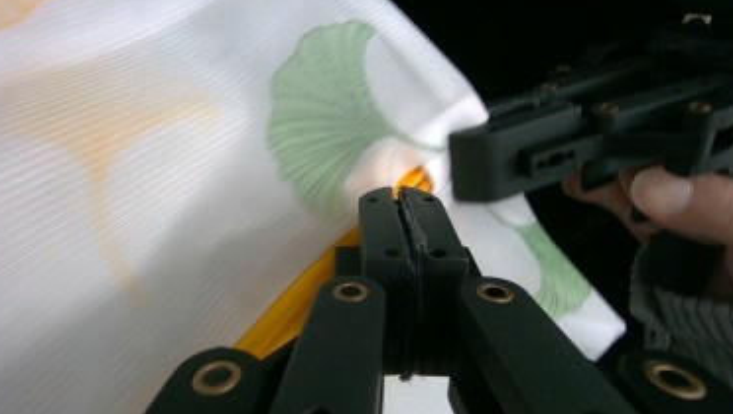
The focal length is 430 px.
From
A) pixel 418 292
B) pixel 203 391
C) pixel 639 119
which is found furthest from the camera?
pixel 639 119

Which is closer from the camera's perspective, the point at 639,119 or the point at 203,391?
the point at 203,391

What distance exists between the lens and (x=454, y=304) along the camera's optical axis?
0.264ft

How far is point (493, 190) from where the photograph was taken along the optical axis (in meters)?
0.162

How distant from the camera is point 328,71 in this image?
166 mm

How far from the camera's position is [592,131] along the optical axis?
0.513 feet

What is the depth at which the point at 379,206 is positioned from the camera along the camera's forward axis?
105 millimetres

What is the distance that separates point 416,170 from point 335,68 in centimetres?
5.2

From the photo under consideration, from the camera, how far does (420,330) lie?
82 millimetres

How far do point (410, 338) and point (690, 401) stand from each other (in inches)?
1.71

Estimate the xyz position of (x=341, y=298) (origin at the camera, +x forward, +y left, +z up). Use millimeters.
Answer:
(70, 4, -15)

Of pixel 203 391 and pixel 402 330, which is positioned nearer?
pixel 203 391

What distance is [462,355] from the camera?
0.075 meters

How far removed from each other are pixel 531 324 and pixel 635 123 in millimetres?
123

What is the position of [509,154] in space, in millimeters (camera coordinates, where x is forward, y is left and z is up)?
(157, -52, 19)

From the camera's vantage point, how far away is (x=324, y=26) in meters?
0.170
